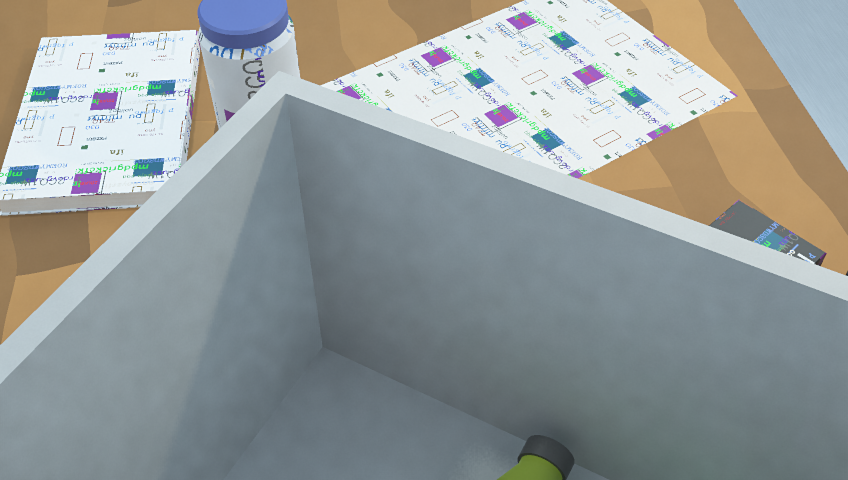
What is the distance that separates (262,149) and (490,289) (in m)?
0.14

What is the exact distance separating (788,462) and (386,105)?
0.45 m

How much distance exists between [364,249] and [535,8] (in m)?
0.44

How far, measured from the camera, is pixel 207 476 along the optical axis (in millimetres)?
556

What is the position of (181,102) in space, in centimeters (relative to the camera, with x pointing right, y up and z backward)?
(-19.7, 11.2, -78.5)

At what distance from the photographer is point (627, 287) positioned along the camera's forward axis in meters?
0.45

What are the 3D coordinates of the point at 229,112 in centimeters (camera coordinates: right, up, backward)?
(-13.9, 9.1, -68.7)

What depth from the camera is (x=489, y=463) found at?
58.3 cm

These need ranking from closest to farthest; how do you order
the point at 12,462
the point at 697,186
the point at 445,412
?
1. the point at 12,462
2. the point at 445,412
3. the point at 697,186

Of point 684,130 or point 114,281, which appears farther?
point 684,130

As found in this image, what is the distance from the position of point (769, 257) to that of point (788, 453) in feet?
0.41

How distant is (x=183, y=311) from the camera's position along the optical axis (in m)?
0.47

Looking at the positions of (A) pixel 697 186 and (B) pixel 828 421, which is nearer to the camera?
(B) pixel 828 421

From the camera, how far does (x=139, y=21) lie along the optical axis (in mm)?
886

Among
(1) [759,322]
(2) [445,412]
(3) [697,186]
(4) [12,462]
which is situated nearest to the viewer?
(4) [12,462]

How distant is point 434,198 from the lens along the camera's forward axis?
1.564 feet

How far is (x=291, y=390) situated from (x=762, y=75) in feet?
1.62

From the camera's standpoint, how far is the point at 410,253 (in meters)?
0.52

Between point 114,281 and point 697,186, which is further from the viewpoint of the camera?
point 697,186

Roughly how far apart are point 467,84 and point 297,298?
31.9 cm

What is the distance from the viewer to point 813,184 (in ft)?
2.44

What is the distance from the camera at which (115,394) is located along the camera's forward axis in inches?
17.31

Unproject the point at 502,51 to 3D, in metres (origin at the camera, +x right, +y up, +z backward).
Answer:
(0.070, 0.167, -0.854)
